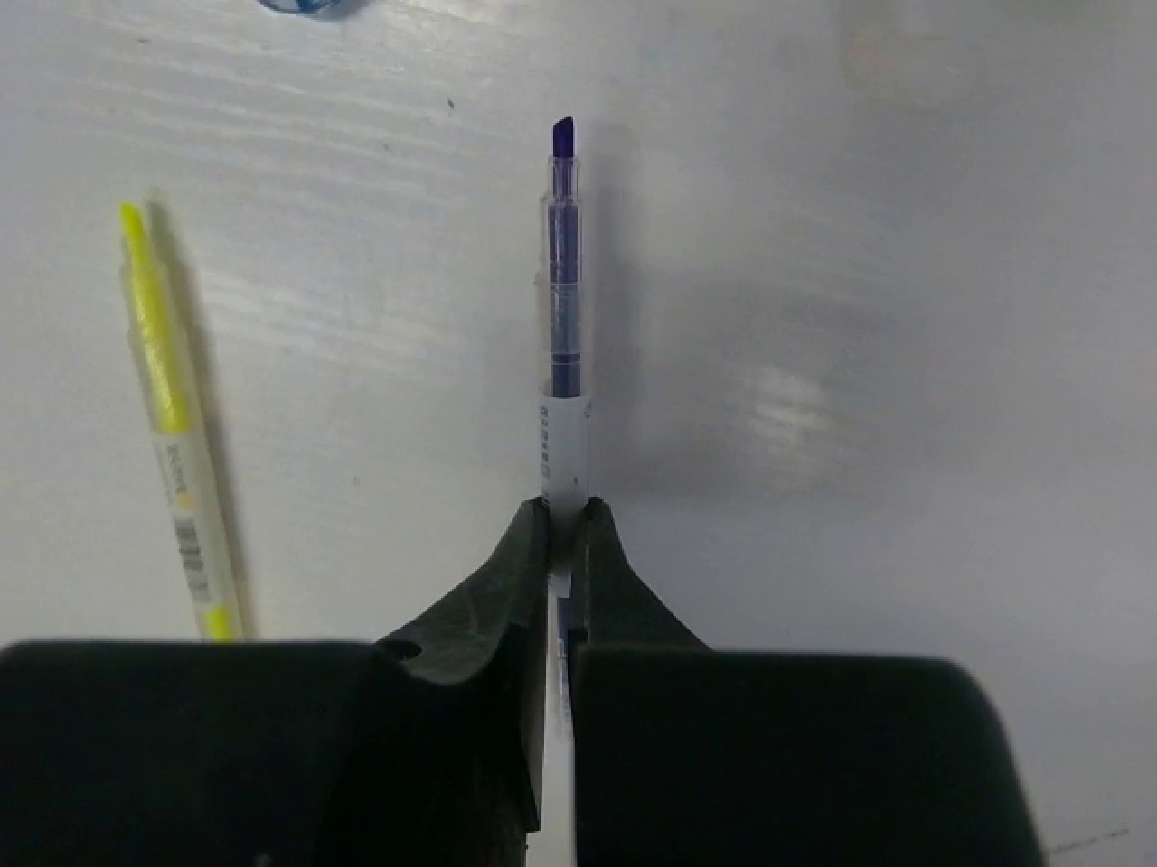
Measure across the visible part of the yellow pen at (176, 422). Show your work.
Actual size ~ 1.0 cm
Edge pixels: (152, 428), (201, 417)
Size in pixels = sqrt((201 - 152)**2 + (428 - 417)**2) = 50 px
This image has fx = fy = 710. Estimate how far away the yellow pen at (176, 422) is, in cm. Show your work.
Distance = focal length * actual size / size in pixels = 710 * 1.0 / 50 = 14.2 cm
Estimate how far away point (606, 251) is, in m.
0.134
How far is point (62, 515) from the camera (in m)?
0.165
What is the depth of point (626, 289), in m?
0.137
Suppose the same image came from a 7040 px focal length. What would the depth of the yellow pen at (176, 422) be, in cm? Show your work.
Distance = focal length * actual size / size in pixels = 7040 * 1.0 / 50 = 140.8 cm
